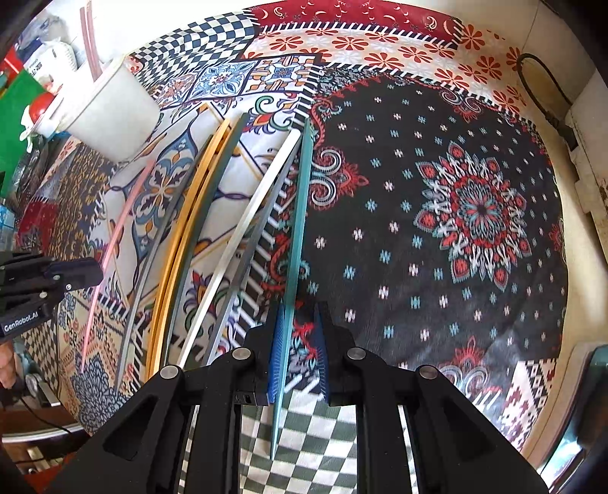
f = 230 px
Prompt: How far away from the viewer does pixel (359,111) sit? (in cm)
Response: 15.1 cm

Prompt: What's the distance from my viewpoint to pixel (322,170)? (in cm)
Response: 14.4 cm

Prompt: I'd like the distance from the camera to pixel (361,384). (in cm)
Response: 6.4 cm

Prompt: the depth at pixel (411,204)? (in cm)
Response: 13.0 cm

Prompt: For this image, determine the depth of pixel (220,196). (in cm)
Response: 15.2 cm

